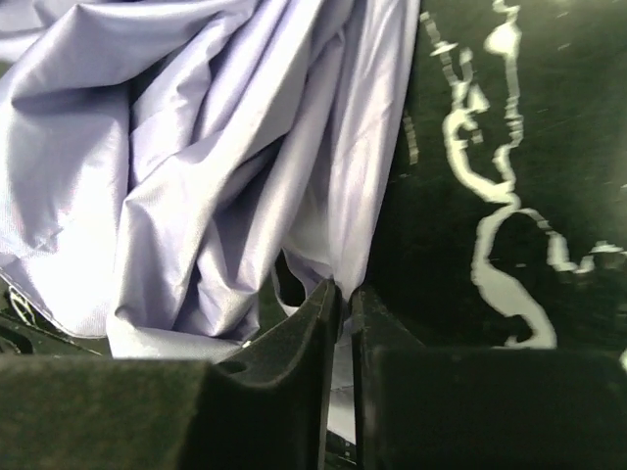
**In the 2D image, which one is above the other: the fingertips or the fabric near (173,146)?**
The fabric near (173,146)

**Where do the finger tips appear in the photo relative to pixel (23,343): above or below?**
Above

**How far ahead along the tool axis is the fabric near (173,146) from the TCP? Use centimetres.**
3.3 centimetres

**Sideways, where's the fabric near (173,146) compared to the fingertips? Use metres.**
Left 0.056 metres

